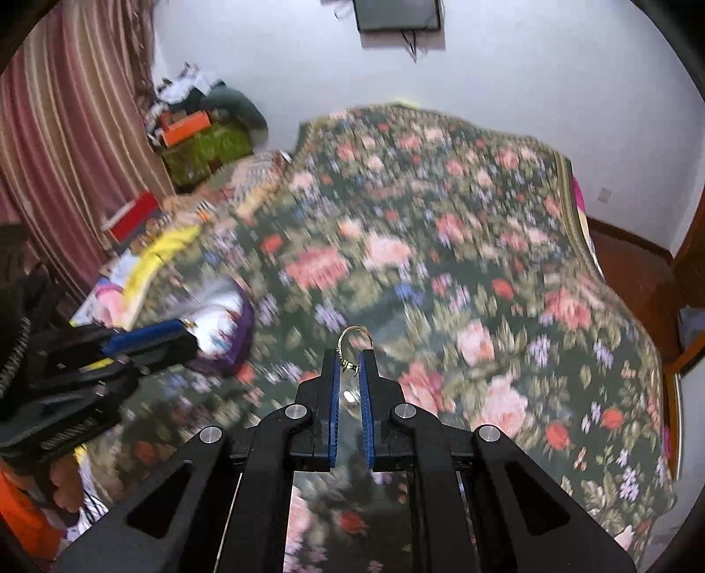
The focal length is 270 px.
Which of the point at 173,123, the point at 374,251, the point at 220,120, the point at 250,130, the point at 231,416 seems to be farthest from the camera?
the point at 250,130

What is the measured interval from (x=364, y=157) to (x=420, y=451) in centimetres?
60.7

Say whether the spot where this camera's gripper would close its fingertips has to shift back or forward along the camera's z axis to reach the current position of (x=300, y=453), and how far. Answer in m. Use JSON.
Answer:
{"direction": "back", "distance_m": 0.064}

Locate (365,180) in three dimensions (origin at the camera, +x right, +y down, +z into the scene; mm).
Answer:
(47, -231, 536)

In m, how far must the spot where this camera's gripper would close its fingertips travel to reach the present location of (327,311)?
0.106

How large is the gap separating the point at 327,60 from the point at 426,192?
1.201 metres

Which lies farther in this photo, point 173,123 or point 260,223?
point 173,123

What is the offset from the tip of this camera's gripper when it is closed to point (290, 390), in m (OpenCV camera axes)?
(-0.044, 0.044, 0.082)

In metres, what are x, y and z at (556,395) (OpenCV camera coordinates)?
(0.144, 0.070, 0.132)

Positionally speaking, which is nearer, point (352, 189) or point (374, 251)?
point (374, 251)

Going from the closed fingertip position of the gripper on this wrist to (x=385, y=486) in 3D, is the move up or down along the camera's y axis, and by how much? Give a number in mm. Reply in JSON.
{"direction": "down", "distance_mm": 95}

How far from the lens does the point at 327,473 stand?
0.531 feet

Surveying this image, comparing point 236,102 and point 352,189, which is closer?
point 352,189

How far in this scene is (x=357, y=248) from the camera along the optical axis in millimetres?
278

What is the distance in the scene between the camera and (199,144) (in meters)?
1.153

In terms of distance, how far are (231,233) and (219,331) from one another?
0.172 meters

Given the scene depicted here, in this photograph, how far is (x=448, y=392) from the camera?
7.25 inches

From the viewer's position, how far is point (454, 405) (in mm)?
172

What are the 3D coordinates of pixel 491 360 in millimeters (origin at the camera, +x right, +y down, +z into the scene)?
(116, 54, 187)

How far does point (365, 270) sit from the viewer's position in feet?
0.843

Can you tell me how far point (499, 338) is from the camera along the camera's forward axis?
195 millimetres

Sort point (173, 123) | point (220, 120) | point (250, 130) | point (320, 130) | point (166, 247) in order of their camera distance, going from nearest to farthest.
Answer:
point (166, 247) → point (320, 130) → point (173, 123) → point (220, 120) → point (250, 130)

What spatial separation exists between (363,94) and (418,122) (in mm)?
765

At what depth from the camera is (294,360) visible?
228 millimetres

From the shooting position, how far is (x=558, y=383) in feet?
0.450

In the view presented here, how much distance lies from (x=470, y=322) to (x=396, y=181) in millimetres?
381

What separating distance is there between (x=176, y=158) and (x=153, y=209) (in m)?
0.544
